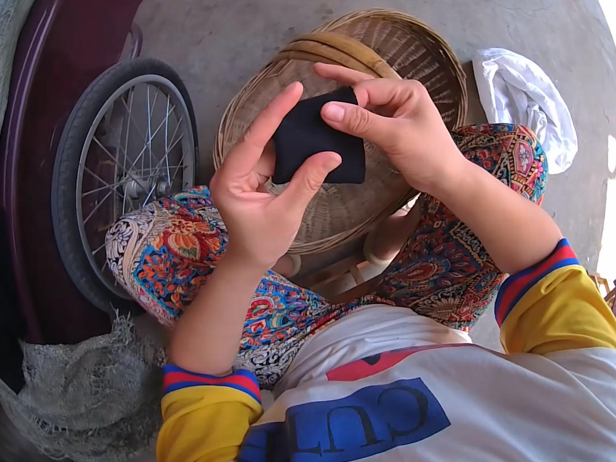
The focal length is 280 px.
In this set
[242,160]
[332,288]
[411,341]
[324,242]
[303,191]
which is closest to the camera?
[242,160]

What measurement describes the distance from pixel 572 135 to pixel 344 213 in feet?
2.612

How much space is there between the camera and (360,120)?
6.68 inches

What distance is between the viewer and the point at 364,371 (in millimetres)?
277

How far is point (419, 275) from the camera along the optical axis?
37.2 centimetres

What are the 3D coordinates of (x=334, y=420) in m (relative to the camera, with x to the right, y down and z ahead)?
(0.018, 0.173, 0.209)

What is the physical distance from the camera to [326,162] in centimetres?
17.6

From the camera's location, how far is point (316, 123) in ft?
0.571

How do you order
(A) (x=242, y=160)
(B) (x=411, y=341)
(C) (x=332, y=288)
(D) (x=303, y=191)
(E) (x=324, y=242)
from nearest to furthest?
(A) (x=242, y=160)
(D) (x=303, y=191)
(B) (x=411, y=341)
(E) (x=324, y=242)
(C) (x=332, y=288)

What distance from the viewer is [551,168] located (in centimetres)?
56.4

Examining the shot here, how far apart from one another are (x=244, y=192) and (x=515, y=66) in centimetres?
78.7

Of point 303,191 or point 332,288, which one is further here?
point 332,288

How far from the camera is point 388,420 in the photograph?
0.651ft

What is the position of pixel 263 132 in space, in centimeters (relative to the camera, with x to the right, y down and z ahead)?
(-2.6, -5.7, 15.2)

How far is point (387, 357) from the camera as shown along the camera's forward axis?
0.280 m

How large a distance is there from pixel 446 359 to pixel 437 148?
0.201 meters

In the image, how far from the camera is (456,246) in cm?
32.0

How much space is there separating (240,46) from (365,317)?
2.389ft

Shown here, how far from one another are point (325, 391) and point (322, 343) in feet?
0.366

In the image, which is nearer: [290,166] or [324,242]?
[290,166]

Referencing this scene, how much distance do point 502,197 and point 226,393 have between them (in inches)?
12.68

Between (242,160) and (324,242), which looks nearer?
(242,160)

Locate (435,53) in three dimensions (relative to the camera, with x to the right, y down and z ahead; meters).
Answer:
(0.258, -0.369, 0.445)
